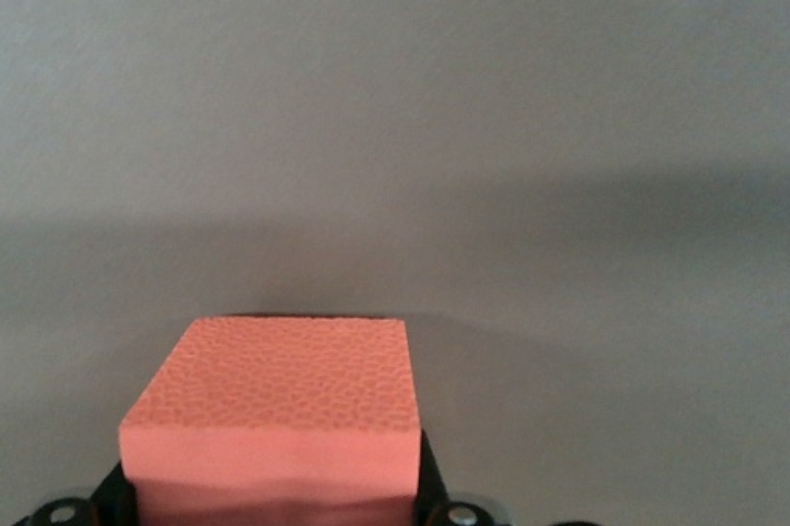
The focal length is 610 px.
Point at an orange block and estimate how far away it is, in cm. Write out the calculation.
Position in the image: (271, 438)
Opposite edges: (123, 466), (417, 466)
Apparent size = 417 - 123 = 294 px
Real size ≈ 5.8 cm
Distance = focal length * real size / apparent size = 610 * 5.8 / 294 = 12.0 cm
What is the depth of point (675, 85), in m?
0.17
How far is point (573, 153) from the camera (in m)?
0.17
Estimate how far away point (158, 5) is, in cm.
16.8
